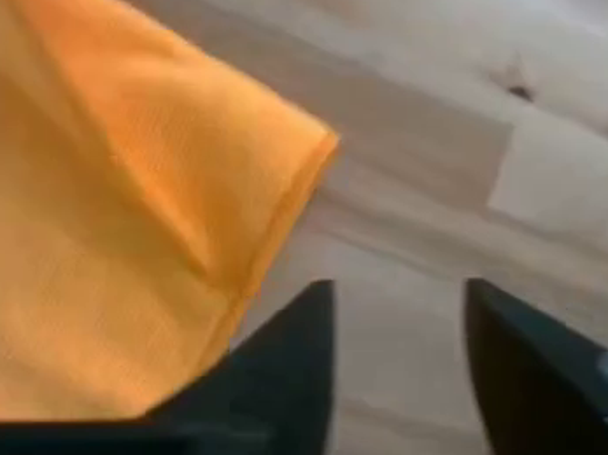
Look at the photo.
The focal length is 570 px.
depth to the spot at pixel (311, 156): 19.3 centimetres
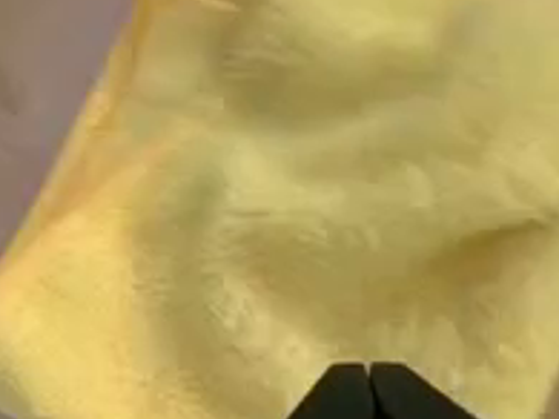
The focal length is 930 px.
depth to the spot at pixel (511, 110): 19.5 centimetres
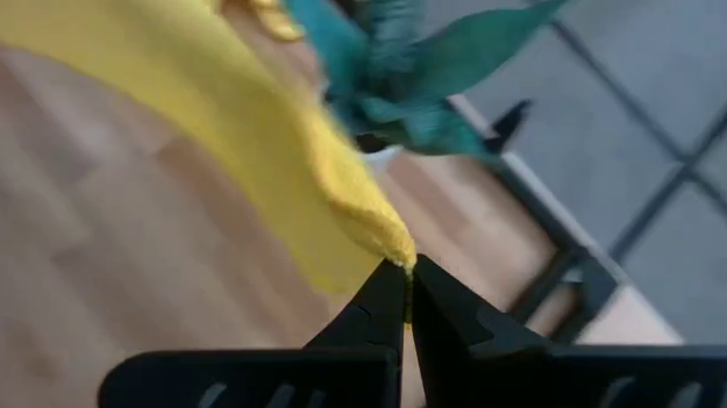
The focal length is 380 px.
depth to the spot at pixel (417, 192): 43.6 centimetres
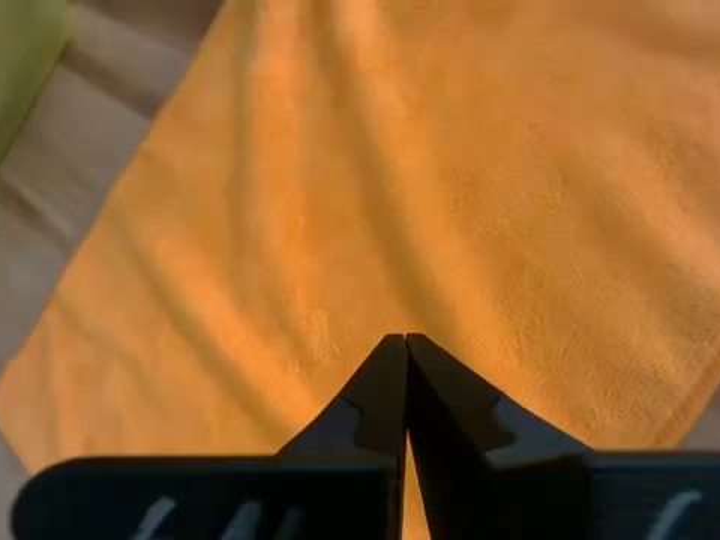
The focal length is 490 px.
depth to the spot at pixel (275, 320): 22.9 centimetres
